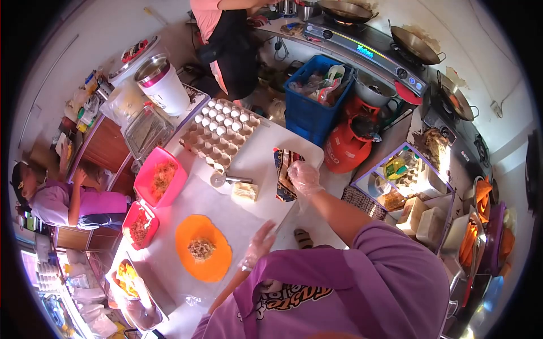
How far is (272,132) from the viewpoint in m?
0.71

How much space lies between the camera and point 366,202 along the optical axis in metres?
1.31

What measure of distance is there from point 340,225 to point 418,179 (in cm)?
78.0

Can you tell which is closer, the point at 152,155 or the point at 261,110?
the point at 152,155

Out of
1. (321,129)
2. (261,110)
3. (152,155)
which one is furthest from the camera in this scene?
(261,110)

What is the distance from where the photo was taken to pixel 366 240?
0.31 m

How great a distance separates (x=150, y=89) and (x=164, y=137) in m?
0.24

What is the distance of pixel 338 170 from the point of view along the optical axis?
1.26 metres

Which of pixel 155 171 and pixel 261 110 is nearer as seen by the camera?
pixel 155 171

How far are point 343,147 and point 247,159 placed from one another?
66.8 cm

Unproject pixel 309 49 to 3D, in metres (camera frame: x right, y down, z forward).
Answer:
(0.296, -1.070, 1.183)

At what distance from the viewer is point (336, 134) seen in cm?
107.9

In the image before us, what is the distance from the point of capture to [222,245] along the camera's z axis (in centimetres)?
57.5

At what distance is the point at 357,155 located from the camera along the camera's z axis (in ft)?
3.51

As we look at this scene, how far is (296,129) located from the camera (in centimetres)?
132.1

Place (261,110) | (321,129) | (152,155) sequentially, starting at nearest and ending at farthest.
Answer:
(152,155) < (321,129) < (261,110)

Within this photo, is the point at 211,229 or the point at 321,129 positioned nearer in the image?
the point at 211,229

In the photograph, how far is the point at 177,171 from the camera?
0.57 m

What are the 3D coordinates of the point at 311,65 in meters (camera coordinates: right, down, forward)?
(0.278, -0.831, 1.118)

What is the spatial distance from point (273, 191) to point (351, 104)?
3.105ft

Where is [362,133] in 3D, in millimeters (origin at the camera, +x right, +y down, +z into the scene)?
(520, -238, 919)

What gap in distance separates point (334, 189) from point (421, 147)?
0.80m

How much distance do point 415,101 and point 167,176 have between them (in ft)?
3.93
